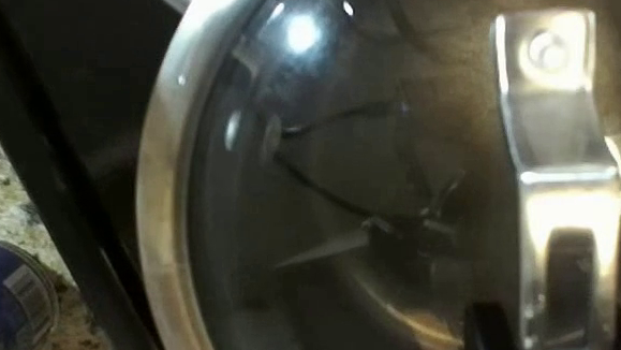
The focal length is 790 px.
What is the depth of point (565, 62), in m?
0.152
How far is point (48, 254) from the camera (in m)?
0.372
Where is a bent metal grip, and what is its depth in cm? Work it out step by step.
Position in the image: (558, 139)
Edge pixels: (518, 219), (619, 210)
Size in pixels = √((619 - 518)² + (219 - 210)²) = 101 px
Actual size ≈ 1.7 cm
Distance from the camera = focal length · actual size / size in pixels = 790 · 1.7 / 101 = 13.3 cm
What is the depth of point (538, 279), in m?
0.141
